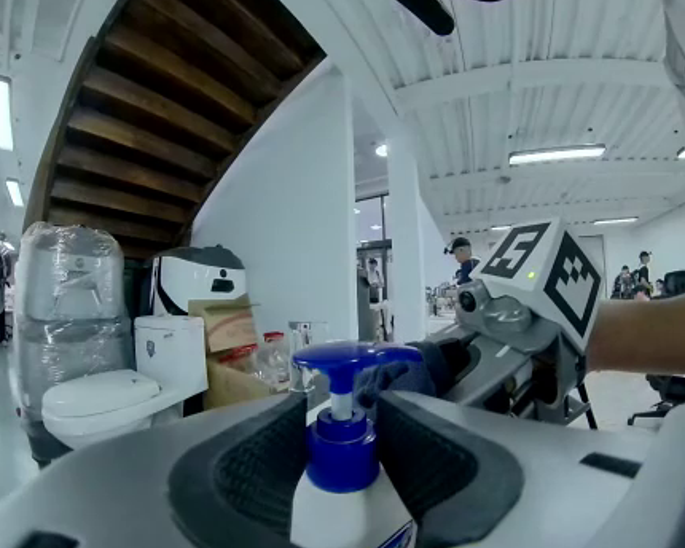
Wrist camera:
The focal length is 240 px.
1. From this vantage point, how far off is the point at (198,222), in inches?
83.4 in
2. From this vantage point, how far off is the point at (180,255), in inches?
48.4 in
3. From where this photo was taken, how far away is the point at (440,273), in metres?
4.418 m
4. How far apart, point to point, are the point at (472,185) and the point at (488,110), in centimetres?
143.0 cm
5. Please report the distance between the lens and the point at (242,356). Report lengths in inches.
43.9 in
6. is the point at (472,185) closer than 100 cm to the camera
no
